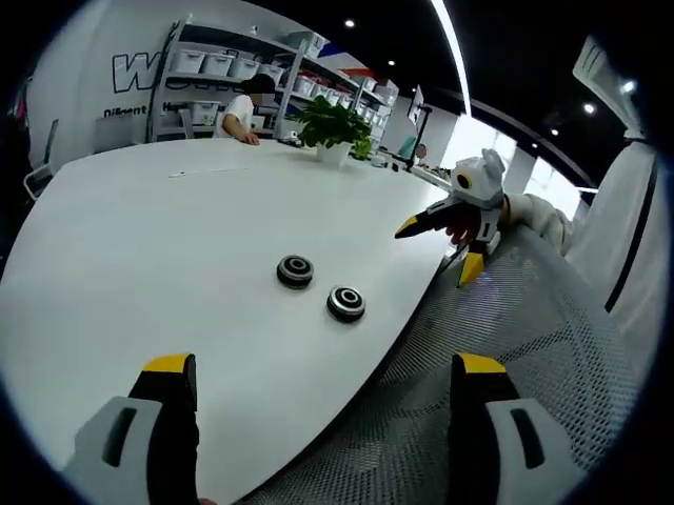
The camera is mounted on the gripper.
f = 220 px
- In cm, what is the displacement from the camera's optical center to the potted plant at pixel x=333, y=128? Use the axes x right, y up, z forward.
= 0.3, 52.5, 81.0
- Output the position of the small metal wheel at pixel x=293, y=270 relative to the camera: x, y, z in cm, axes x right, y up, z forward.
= -4.5, -1.7, 25.4
